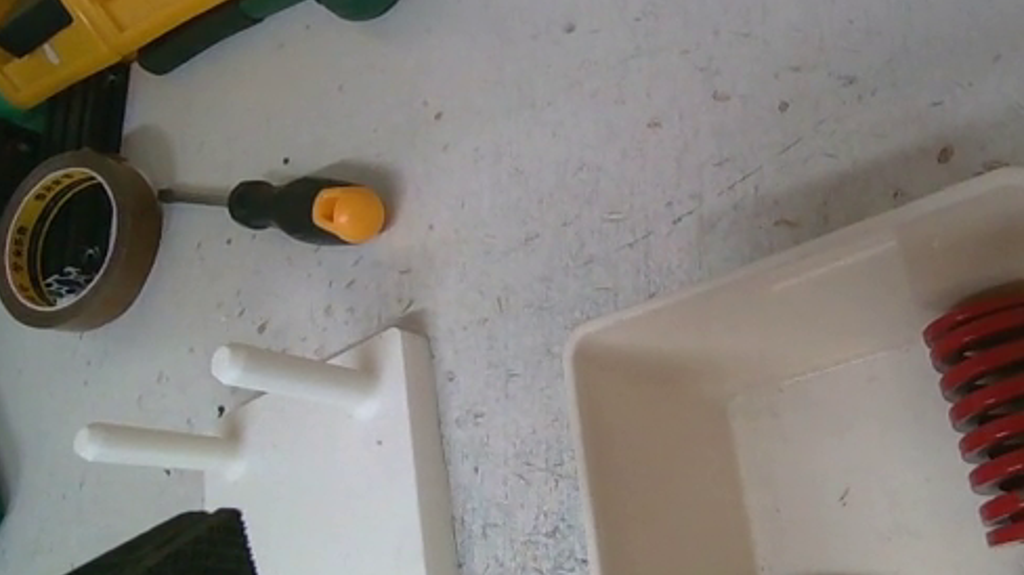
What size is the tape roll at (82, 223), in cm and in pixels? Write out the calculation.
Physical size: about 9.8 cm
Opposite edges: (35, 326), (119, 159)
Apparent size = sqrt((119 - 35)^2 + (326 - 159)^2) = 187 px
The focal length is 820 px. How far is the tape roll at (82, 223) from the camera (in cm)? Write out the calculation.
Depth = focal length * physical size / apparent size = 820 * 9.8 / 187 = 43.0 cm
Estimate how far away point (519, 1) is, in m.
0.336
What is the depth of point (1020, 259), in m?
0.174
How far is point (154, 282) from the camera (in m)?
0.427
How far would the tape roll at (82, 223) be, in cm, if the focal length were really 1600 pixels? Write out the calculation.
Depth = focal length * physical size / apparent size = 1600 * 9.8 / 187 = 83.9 cm
